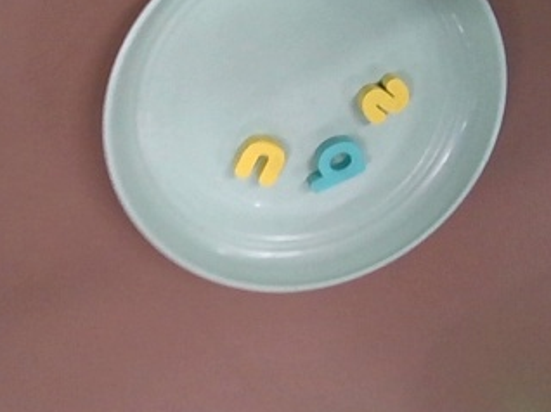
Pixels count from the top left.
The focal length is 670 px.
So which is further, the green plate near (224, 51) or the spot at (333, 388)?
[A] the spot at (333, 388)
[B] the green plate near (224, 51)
A
